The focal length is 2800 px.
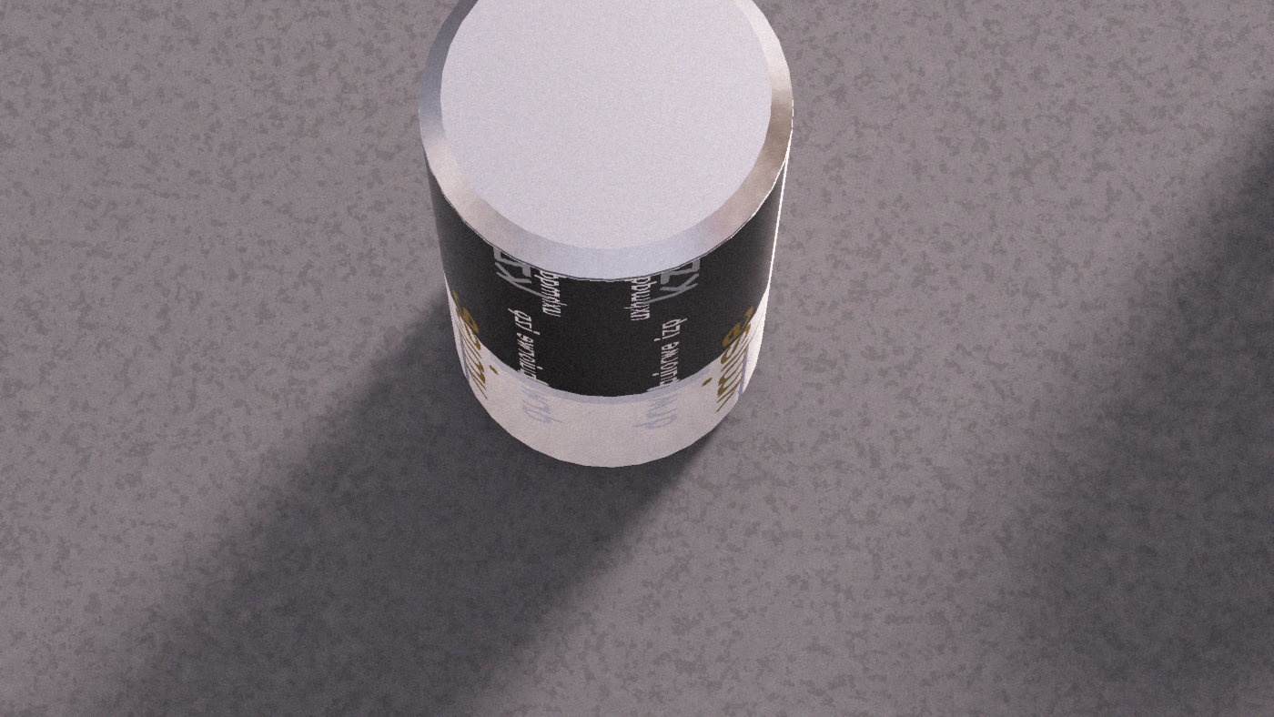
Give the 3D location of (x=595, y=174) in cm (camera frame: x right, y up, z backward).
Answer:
(-0.7, 3.2, -48.5)

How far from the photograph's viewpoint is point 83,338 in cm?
60.3

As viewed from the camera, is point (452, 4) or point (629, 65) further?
point (452, 4)

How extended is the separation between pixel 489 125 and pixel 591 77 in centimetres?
2.0

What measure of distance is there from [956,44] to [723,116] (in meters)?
0.153

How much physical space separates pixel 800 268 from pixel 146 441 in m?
0.145

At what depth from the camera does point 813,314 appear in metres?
0.606

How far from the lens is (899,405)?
0.600 metres

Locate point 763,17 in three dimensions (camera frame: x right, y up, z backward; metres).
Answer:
(0.022, 0.061, -0.498)

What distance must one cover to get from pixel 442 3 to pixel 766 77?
157 millimetres

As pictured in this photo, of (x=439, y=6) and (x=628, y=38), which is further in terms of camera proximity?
(x=439, y=6)

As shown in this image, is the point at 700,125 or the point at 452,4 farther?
the point at 452,4

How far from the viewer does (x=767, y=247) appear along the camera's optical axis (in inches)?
20.54

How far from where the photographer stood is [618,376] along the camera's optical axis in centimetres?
53.3

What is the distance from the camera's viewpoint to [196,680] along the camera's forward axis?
0.579m

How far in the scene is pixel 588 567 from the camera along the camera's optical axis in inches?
23.14

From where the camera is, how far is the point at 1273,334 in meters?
0.605
